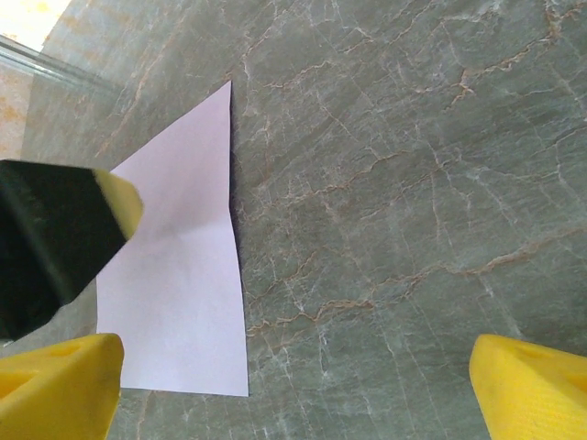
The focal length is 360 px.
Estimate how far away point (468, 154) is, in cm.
13.2
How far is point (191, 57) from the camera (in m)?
0.28
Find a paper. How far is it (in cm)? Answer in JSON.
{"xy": [170, 293], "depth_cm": 24.7}
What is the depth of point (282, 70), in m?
0.21
